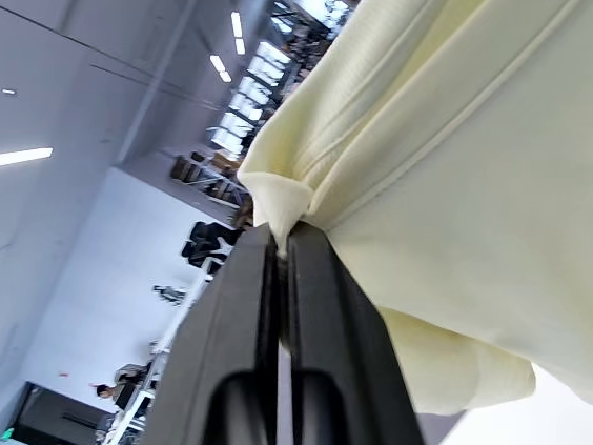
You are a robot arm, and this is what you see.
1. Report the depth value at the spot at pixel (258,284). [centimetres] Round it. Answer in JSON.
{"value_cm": 7}
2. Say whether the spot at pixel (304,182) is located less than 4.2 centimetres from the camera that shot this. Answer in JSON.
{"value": false}
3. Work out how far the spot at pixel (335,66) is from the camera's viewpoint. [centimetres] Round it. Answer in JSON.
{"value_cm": 9}
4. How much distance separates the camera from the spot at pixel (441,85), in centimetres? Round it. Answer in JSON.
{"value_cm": 8}
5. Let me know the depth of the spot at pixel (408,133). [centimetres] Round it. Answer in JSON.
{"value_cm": 9}
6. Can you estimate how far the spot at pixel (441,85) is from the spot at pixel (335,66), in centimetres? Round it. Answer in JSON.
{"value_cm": 3}
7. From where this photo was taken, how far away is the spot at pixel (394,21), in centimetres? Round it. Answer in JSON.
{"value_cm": 8}
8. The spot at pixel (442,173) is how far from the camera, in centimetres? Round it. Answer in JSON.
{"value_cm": 9}
